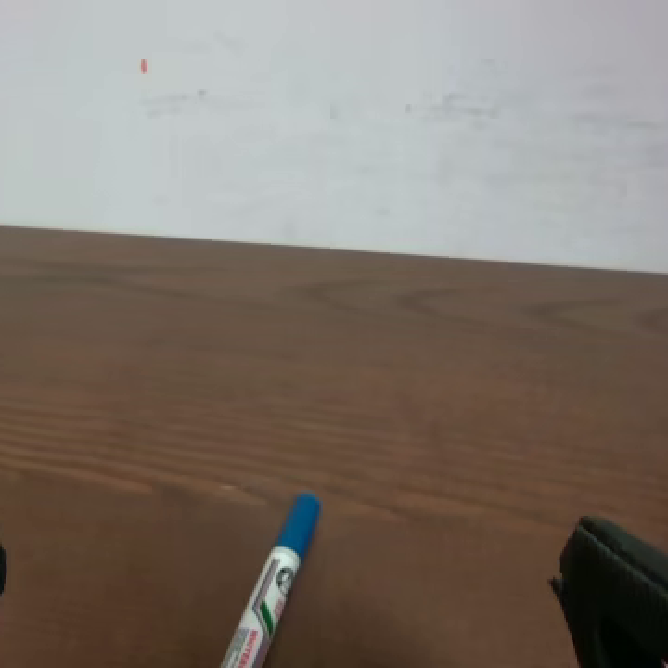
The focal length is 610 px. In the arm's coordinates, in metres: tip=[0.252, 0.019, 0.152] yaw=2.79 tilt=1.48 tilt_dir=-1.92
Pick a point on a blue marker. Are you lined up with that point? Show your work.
Blue marker: at (268, 600)
Spot straight below the gripper: below the image
Gap right in the image: about 0.002 m
Gap up in the image: about 0.098 m
Image right, in the arm's axes = (cos(yaw), sin(yaw)) = (cos(2.79), sin(2.79)) = (-0.939, 0.344)
Image up, in the arm's axes = (-sin(yaw), cos(yaw)) = (-0.344, -0.939)
Move = gap right * image right + gap up * image up = 0.002 * (-0.939, 0.344) + 0.098 * (-0.344, -0.939) = (-0.036, -0.091) m
Target = tip + move = (0.252, 0.019) + (-0.036, -0.091) = (0.216, -0.072) m
Length of the move = sqrt((-0.036)^2 + (-0.091)^2) = 0.098 m
Lined up (within 0.02 m)? 0.098 >= 0.02, so no
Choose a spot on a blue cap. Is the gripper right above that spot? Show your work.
Blue cap: at (305, 509)
Spot straight below the gripper: below the image
Gap right in the image: about 0.020 m
Gap up in the image: about 0.152 m
Image right, in the arm's axes = (cos(yaw), sin(yaw)) = (cos(2.79), sin(2.79)) = (-0.939, 0.344)
Image up, in the arm's axes = (-sin(yaw), cos(yaw)) = (-0.344, -0.939)
Move = gap right * image right + gap up * image up = 0.020 * (-0.939, 0.344) + 0.152 * (-0.344, -0.939) = (-0.071, -0.136) m
Target = tip + move = (0.252, 0.019) + (-0.071, -0.136) = (0.181, -0.117) m
Length of the move = sqrt((-0.071)^2 + (-0.136)^2) = 0.153 m
Lined up (within 0.02 m)? 0.153 >= 0.02, so no
